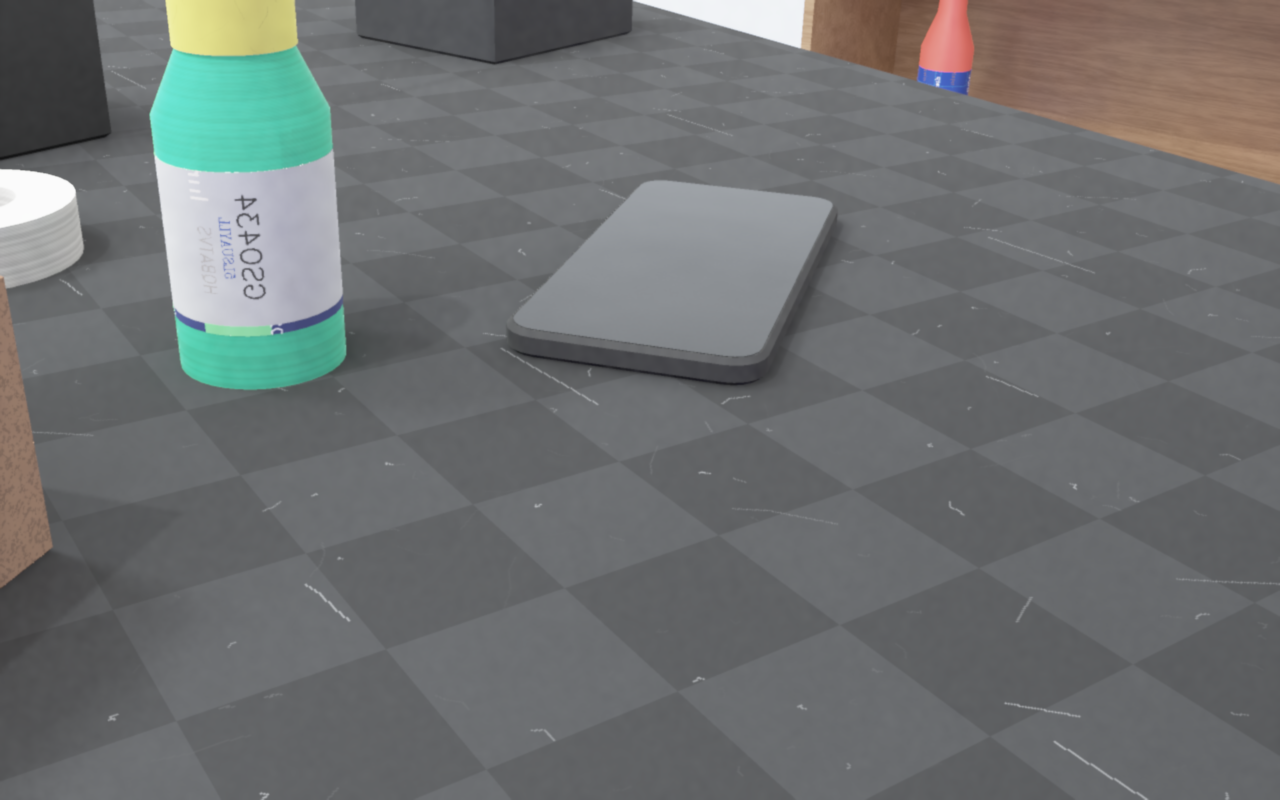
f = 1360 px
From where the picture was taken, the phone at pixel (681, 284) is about 409 millimetres away.
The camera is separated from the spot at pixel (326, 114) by 342 millimetres.
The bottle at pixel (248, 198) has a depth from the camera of 331 millimetres.
